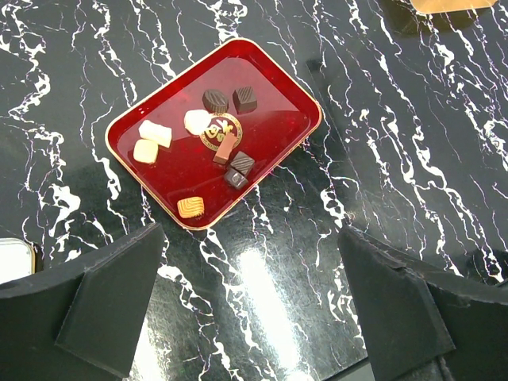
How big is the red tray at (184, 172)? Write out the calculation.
Physical span ≈ 23.8 cm
Opposite edges: (146, 189), (278, 65)
Span in pixels = √((278 − 146)² + (189 − 65)²) = 181 px
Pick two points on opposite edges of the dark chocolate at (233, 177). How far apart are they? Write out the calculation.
Physical span ≈ 2.5 cm
Opposite edges: (226, 172), (243, 185)
Span in pixels = √((243 − 226)² + (185 − 172)²) = 21 px
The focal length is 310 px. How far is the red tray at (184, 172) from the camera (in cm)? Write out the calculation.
Depth = focal length × physical span ÷ span in pixels = 310 × 23.8 ÷ 181 = 40.8 cm
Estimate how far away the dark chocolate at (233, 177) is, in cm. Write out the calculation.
Depth = focal length × physical span ÷ span in pixels = 310 × 2.5 ÷ 21 = 36.9 cm
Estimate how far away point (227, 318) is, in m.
0.342
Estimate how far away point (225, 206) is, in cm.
36.1
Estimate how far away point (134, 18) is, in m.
0.417
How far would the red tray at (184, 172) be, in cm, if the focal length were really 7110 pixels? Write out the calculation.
Depth = focal length × physical span ÷ span in pixels = 7110 × 23.8 ÷ 181 = 934.9 cm
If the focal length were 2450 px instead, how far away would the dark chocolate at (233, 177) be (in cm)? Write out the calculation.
Depth = focal length × physical span ÷ span in pixels = 2450 × 2.5 ÷ 21 = 291.7 cm
